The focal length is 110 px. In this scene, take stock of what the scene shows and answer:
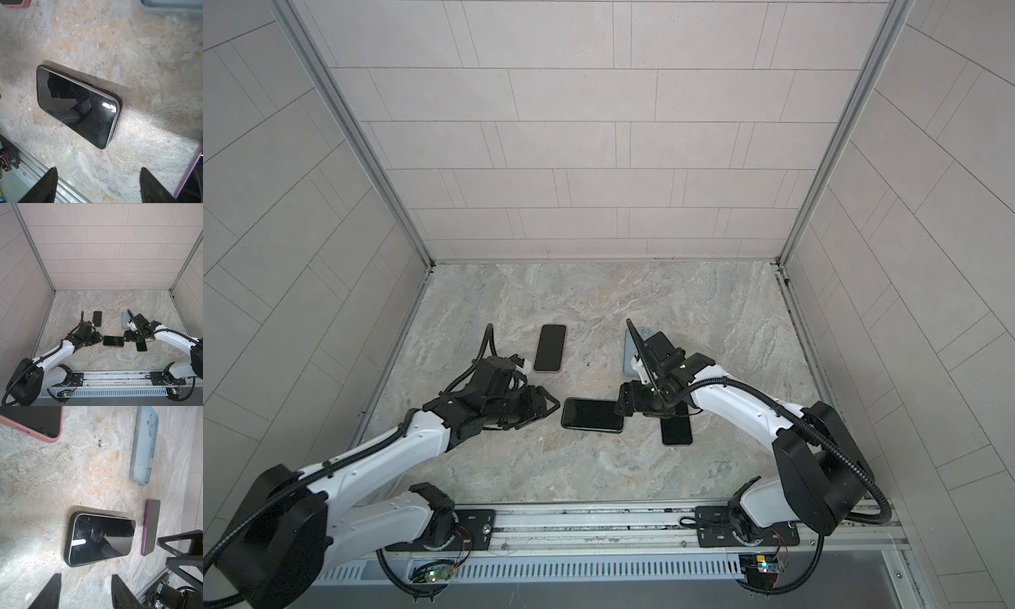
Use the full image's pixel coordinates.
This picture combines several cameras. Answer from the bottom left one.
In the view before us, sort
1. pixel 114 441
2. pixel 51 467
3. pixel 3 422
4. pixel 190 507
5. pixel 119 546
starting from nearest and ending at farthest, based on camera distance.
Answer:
1. pixel 3 422
2. pixel 51 467
3. pixel 114 441
4. pixel 119 546
5. pixel 190 507

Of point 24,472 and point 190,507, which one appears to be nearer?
point 24,472

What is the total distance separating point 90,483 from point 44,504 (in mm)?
75

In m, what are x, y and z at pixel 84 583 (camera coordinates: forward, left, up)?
(0.182, 0.029, -0.119)

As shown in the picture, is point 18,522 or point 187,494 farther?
point 187,494

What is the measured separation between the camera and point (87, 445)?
0.546 feet

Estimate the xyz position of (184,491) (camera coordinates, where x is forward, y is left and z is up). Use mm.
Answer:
(597, -383, 68)

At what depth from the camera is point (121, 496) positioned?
23.6 cm

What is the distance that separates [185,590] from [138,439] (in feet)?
1.504

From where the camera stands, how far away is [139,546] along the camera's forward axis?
31.4 cm

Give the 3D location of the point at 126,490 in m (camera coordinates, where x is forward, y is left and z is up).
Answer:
(0.249, -0.050, 0.032)

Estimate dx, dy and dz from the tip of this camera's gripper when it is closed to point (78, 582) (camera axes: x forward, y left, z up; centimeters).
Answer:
(8.3, 2.4, -5.6)

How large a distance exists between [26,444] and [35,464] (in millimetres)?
19

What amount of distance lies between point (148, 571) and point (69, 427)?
0.418 m

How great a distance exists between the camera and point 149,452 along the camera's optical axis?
29.8 cm

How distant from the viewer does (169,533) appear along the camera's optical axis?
1.617 feet

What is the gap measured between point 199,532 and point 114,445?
0.752 ft

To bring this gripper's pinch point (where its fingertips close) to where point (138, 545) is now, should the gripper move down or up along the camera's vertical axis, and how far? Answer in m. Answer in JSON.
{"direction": "down", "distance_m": 0.040}

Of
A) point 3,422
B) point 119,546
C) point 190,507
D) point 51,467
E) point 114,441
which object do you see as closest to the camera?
point 3,422

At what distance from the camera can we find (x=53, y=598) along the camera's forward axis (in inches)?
2.53

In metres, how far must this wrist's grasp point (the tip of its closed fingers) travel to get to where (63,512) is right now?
0.083

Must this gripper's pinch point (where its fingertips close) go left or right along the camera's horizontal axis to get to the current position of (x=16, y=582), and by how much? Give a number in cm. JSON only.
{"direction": "left", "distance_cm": 8.0}

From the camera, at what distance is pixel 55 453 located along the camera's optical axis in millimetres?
133

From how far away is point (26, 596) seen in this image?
0.383ft

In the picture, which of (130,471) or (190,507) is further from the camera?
(190,507)

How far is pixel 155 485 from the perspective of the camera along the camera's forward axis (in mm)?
352

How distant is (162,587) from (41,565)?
17.92 inches
